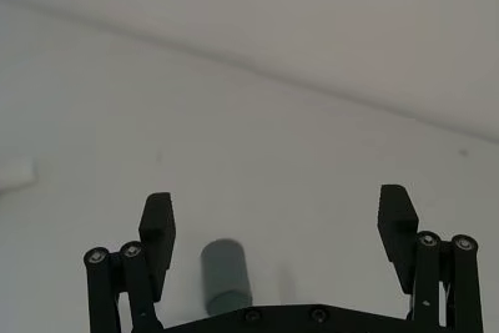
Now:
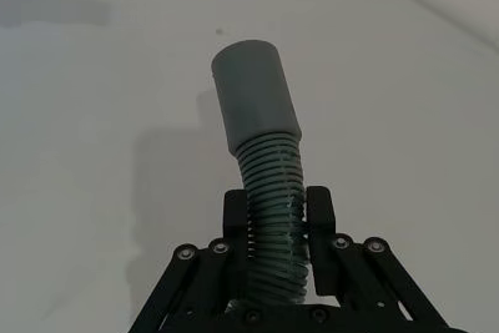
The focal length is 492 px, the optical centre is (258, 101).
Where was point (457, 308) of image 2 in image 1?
hidden
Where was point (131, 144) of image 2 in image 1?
hidden
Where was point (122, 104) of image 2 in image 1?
[85, 234]
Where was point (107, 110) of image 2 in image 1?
[73, 242]
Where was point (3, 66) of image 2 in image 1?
out of view
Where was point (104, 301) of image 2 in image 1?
out of view
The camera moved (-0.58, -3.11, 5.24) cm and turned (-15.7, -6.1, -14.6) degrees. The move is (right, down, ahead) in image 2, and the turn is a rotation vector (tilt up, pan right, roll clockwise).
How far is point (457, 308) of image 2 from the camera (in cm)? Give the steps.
In image 1: hidden, so can't triangulate
Estimated depth ~ 25.5 cm
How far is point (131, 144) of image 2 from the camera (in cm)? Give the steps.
In image 1: hidden, so can't triangulate
Estimated depth ~ 26.6 cm
